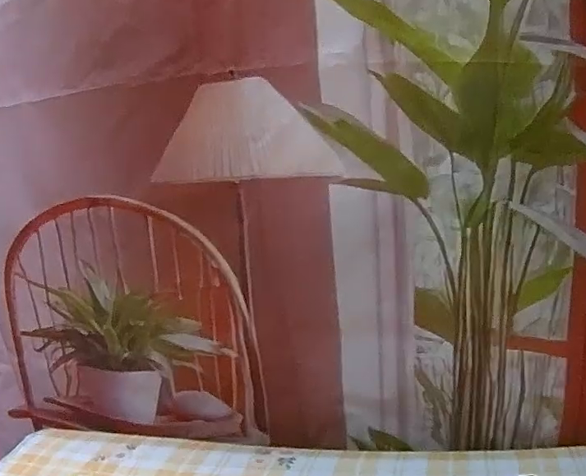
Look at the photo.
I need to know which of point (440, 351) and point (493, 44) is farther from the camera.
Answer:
Probably point (440, 351).
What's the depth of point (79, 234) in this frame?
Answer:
It's roughly 32.2 inches from the lens.
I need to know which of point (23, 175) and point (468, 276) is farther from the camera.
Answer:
I think point (23, 175).
